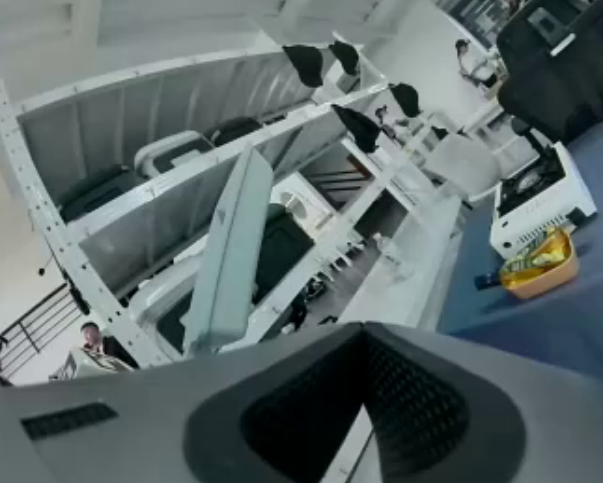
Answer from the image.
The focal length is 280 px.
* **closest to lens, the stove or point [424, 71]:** the stove
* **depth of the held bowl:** not in view
